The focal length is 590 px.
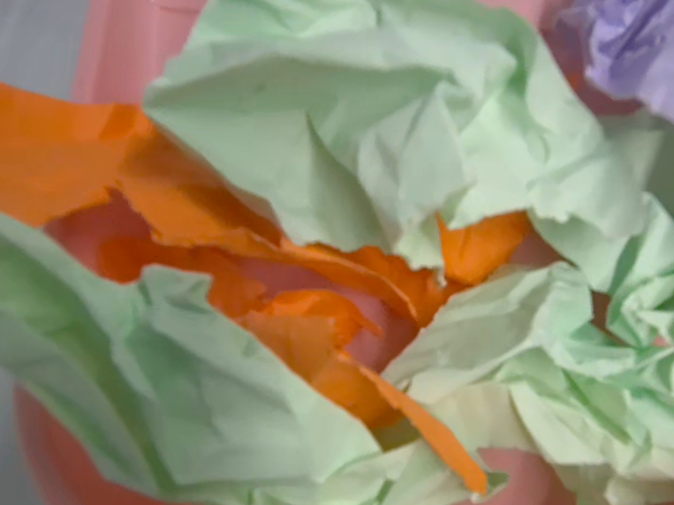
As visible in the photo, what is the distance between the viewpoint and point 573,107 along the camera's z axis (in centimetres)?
10.6

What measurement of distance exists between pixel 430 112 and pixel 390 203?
14 mm

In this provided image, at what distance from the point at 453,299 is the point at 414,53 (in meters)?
0.039

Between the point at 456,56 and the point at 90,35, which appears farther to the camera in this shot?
the point at 90,35

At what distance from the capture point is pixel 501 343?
0.315 ft

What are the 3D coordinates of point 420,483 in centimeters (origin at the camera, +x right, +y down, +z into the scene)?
(1.4, 3.5, 9.1)

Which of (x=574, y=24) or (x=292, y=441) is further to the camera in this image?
(x=574, y=24)

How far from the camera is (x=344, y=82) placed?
9.9 centimetres

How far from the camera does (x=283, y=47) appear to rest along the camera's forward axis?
99mm

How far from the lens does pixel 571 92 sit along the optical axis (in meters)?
0.106

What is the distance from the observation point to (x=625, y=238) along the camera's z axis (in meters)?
0.101

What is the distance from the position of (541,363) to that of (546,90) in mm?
45

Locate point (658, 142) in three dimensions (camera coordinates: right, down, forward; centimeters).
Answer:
(5.7, -1.8, 10.1)

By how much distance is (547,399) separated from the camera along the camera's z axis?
0.317 feet

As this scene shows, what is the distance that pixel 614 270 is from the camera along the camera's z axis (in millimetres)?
104

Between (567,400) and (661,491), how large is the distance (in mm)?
24

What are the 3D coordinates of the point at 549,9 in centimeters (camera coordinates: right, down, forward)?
(4.1, -4.3, 11.6)

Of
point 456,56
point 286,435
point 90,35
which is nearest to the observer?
point 286,435

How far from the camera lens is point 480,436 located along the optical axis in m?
0.101

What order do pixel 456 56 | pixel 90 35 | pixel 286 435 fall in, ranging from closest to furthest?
pixel 286 435 → pixel 456 56 → pixel 90 35

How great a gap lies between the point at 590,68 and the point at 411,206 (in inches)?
1.73

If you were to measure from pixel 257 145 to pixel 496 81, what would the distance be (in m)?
0.042
